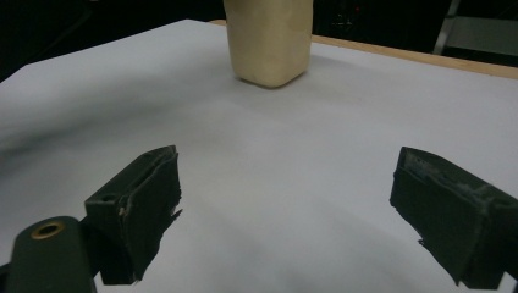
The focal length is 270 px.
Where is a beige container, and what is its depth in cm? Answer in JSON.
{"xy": [269, 23], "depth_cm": 27.1}
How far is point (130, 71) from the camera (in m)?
0.400
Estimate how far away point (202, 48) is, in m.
0.463
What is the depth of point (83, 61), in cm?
45.0
